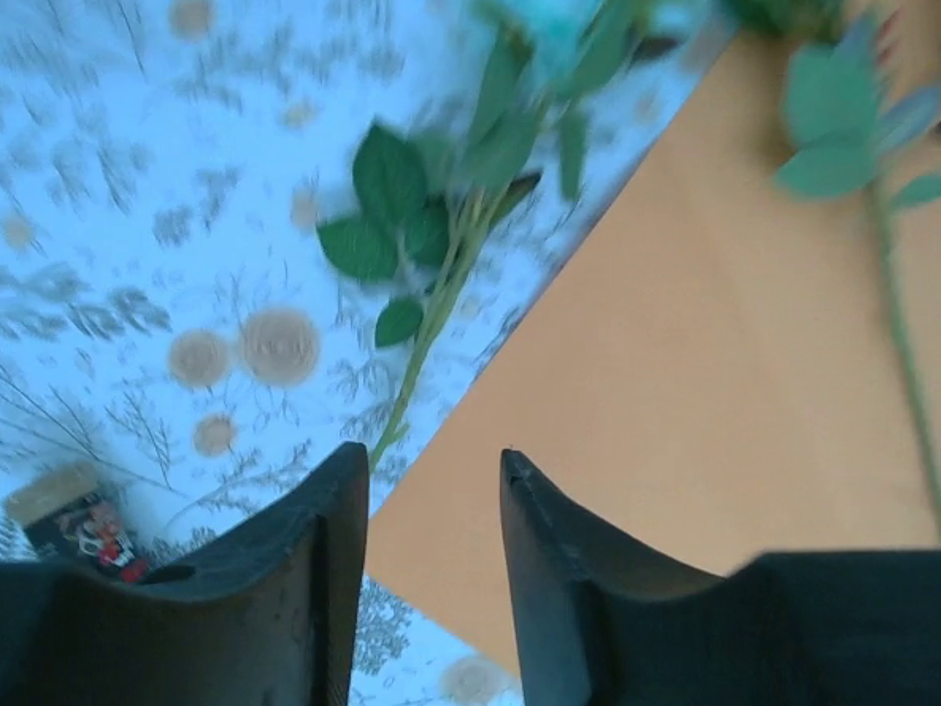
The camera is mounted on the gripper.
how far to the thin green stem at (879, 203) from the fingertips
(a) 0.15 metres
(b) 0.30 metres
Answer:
b
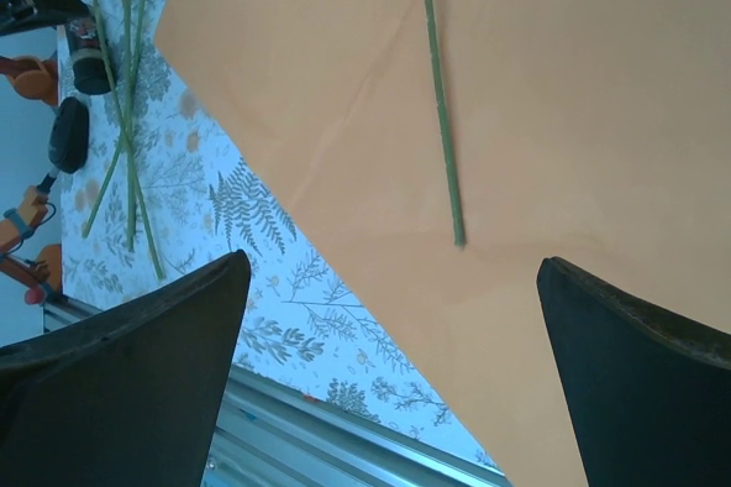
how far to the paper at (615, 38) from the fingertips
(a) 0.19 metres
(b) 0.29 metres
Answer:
a
